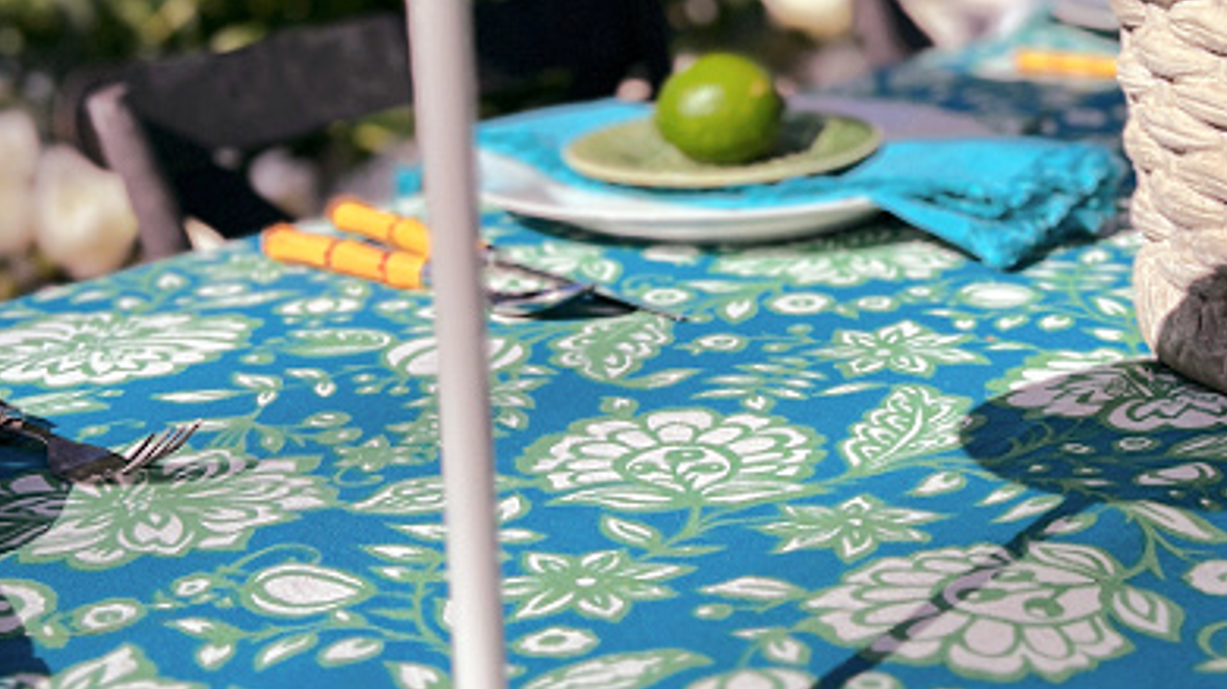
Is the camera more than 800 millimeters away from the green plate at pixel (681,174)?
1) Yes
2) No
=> 1) Yes
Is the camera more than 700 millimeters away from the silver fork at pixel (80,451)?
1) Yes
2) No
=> 1) Yes
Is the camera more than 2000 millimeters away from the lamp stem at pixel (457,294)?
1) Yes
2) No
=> 2) No
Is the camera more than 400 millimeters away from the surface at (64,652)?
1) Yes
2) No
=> 1) Yes
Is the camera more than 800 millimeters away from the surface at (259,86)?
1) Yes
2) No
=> 1) Yes
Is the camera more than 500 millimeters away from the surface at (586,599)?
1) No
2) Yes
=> 2) Yes
